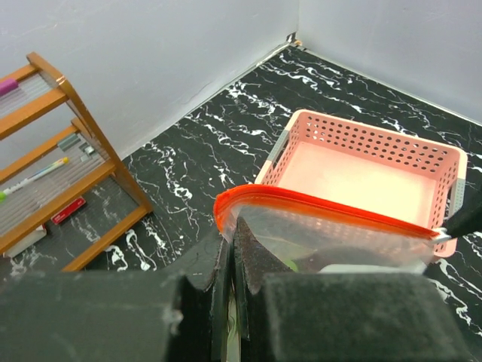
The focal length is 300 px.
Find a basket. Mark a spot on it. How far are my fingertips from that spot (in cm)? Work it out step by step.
Where the fingertips would meet: pixel (231, 220), depth ≈ 14.9 cm
Basket: pixel (390, 173), depth ≈ 56.0 cm
Forward = object depth - fingertip depth = 56.0 - 14.9 = 41.1 cm
Right of the fingertips ≈ 29.8 cm
Down from the fingertips ≈ -3.7 cm
Straight-line distance = sqrt(forward^2 + right^2 + down^2) = sqrt(41.1^2 + 29.8^2 + (-3.7)^2) = 50.9 cm
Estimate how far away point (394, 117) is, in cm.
64.9
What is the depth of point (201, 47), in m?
0.689
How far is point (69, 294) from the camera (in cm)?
3.2
